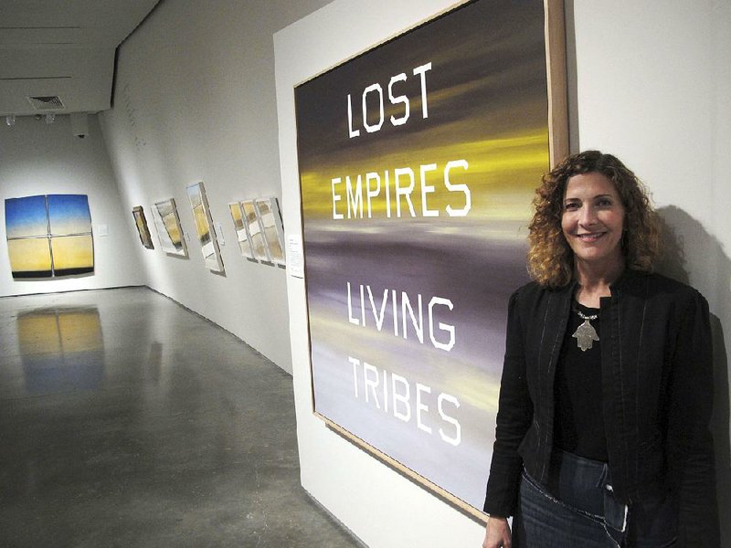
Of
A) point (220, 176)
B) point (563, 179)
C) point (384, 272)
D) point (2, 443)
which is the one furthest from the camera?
point (220, 176)

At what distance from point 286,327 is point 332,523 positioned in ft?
13.0

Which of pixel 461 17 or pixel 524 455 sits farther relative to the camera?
pixel 461 17

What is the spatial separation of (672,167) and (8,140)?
20.3 m

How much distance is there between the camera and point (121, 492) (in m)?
4.84

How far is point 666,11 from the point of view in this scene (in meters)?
1.82

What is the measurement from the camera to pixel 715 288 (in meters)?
1.79

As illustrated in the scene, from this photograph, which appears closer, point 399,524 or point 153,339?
point 399,524

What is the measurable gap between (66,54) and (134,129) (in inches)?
81.3

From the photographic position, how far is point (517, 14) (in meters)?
2.18

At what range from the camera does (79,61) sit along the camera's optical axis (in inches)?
550

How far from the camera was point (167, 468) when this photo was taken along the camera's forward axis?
5.27 m

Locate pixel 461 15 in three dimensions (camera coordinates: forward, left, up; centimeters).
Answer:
(245, -36, 95)

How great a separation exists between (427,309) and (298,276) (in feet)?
4.88

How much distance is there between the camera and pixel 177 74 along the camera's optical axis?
33.9 ft

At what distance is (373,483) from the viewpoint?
3.57 metres

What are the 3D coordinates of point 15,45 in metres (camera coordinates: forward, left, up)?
(12.05, 6.37, 4.17)

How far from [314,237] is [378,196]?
781mm

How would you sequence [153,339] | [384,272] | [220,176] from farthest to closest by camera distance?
[153,339] → [220,176] → [384,272]

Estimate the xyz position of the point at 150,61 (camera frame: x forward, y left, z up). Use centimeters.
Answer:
(1180, 384, 379)

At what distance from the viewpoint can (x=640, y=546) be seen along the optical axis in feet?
5.69

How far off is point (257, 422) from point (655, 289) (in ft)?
16.7

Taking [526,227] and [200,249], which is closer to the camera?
[526,227]
